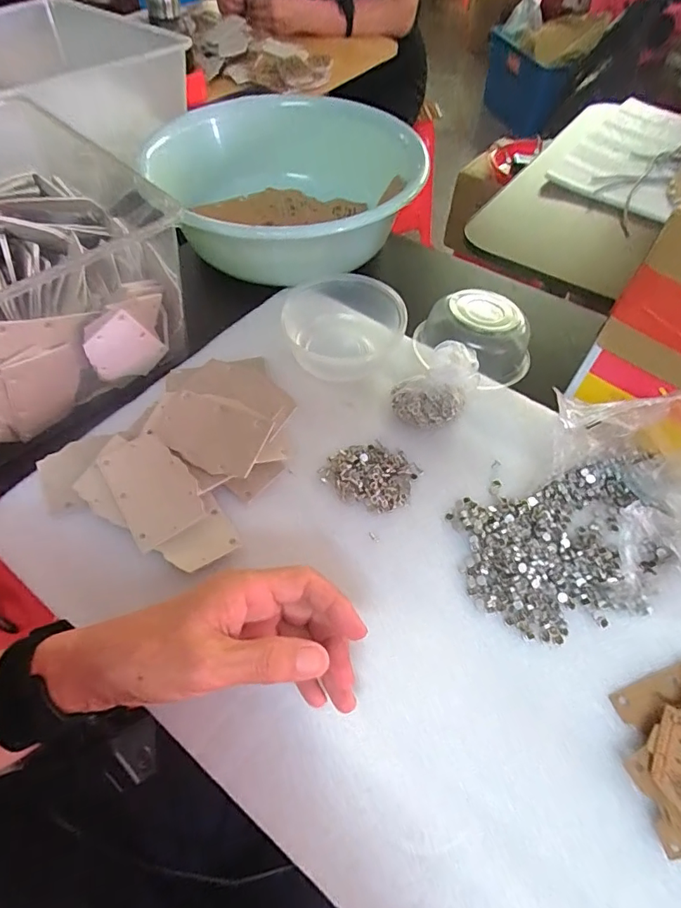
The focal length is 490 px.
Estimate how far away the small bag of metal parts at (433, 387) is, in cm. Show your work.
Edges: (403, 422), (474, 352)
Actual span ≈ 8.5 cm
Span in pixels = √((474 - 403)² + (422 - 352)²) = 100 px
Depth = focal length · actual span / span in pixels = 490 · 8.5 / 100 = 41.6 cm
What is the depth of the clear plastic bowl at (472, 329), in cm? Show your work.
Edges: (423, 321), (529, 371)
Actual span ≈ 10.9 cm
Span in pixels = √((529 - 423)² + (371 - 321)²) = 117 px
Depth = focal length · actual span / span in pixels = 490 · 10.9 / 117 = 45.6 cm
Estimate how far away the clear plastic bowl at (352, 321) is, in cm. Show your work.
Edges: (281, 324), (407, 324)
Actual span ≈ 11.6 cm
Span in pixels = 407 - 281 = 126 px
Depth = focal length · actual span / span in pixels = 490 · 11.6 / 126 = 45.1 cm
